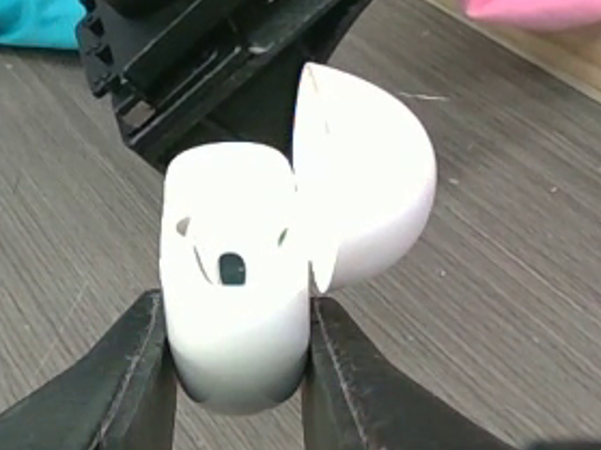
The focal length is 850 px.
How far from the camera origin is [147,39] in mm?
255

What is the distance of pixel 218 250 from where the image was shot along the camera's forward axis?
0.114m

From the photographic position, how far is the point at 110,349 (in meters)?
0.113

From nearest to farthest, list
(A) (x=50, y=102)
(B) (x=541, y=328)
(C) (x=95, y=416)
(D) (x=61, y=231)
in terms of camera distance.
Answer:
(C) (x=95, y=416) < (B) (x=541, y=328) < (D) (x=61, y=231) < (A) (x=50, y=102)

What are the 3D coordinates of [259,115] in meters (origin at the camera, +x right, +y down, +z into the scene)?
(-0.015, -0.039, 0.296)

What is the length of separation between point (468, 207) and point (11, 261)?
194 millimetres

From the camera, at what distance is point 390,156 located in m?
0.114

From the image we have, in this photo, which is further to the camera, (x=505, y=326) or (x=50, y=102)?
(x=50, y=102)

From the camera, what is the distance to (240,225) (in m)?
0.119

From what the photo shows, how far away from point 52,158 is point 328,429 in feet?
1.075

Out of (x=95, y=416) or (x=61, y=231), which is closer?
(x=95, y=416)

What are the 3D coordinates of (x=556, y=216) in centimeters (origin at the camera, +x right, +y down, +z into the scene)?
(10.7, -0.4, 36.1)

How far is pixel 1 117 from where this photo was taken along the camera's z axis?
1.366 feet

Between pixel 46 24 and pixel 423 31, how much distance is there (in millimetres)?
201

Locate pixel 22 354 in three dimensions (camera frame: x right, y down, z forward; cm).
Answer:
(-10.5, 4.9, 31.6)

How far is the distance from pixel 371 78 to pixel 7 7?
196 millimetres

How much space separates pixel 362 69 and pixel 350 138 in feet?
1.081

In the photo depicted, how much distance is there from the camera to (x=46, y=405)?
9.3cm

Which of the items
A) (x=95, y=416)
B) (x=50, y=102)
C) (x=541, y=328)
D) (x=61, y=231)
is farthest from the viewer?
(x=50, y=102)

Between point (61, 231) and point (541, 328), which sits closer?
point (541, 328)

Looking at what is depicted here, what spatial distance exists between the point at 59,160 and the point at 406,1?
0.216 metres

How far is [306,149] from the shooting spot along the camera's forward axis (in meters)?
0.127

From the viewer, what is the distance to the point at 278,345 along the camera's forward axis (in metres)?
0.111
